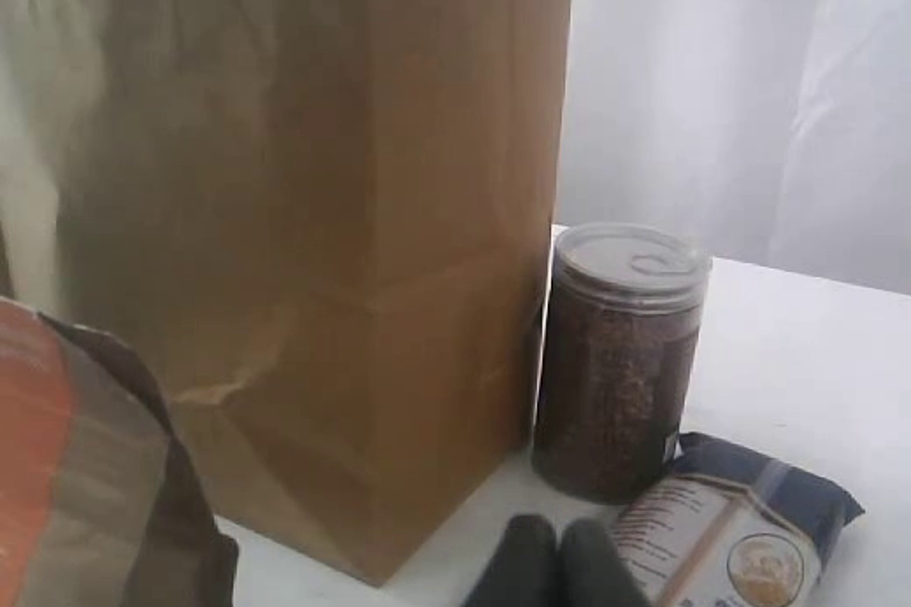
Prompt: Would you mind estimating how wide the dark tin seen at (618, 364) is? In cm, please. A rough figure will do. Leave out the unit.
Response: 7

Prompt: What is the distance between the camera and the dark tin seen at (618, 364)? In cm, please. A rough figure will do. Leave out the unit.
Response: 39

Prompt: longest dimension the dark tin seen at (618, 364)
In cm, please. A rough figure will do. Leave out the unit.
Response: 14

